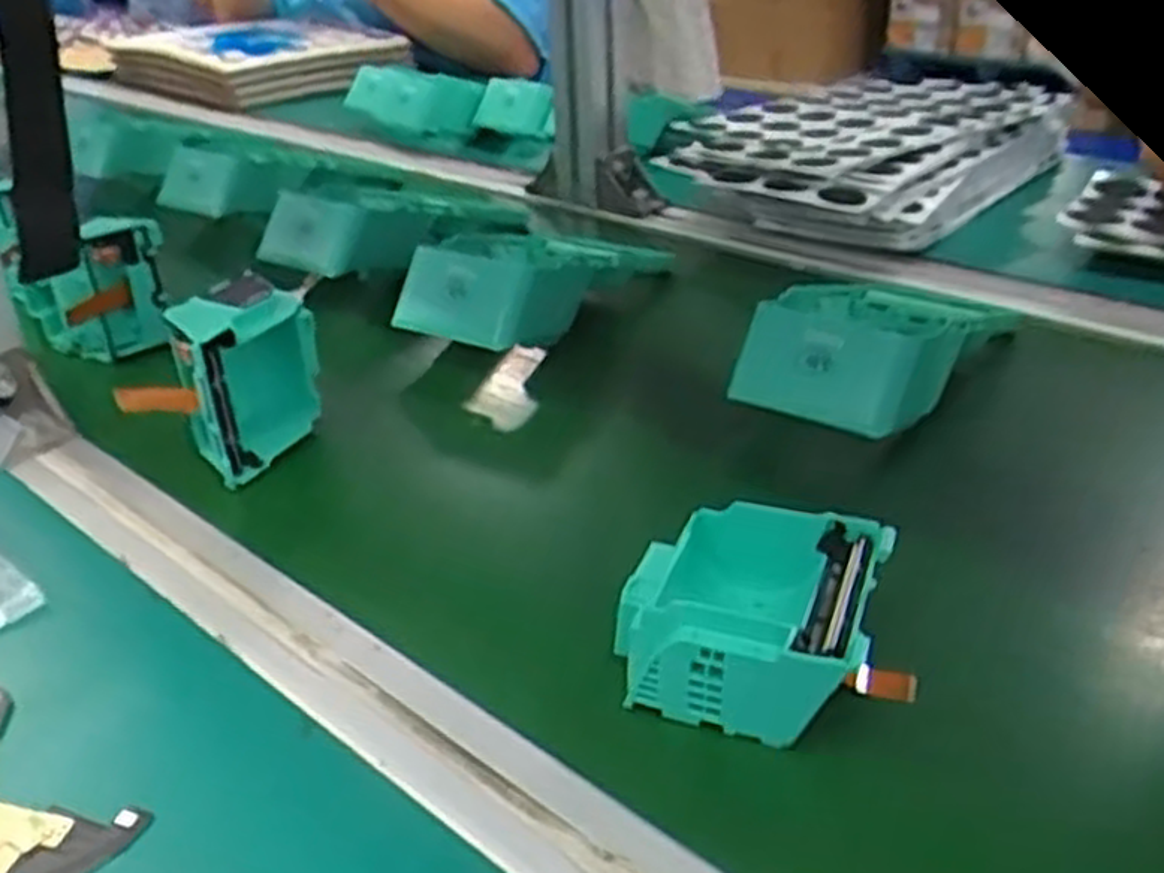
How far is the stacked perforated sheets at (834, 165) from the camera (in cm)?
79.0
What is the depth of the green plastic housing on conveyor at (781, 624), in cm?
34.3
